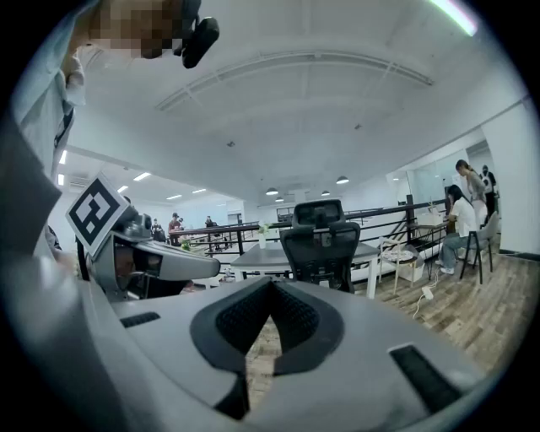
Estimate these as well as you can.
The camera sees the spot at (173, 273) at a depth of 101 mm.
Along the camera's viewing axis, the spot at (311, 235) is 758 mm out.
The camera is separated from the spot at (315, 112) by 2399 mm.
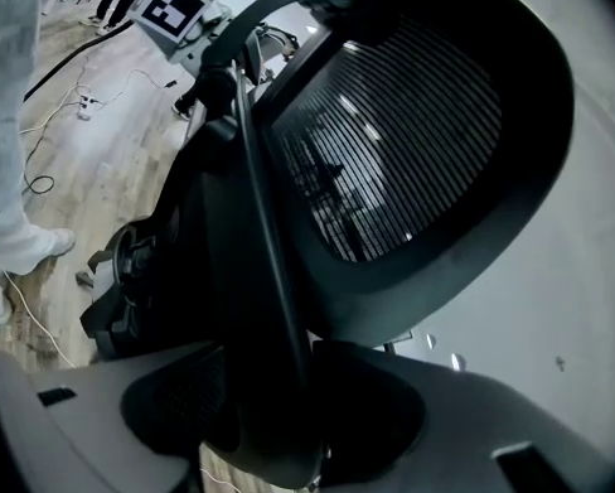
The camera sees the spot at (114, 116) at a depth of 754 mm.
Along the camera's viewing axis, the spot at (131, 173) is 848 mm out.
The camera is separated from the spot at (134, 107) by 936 mm.
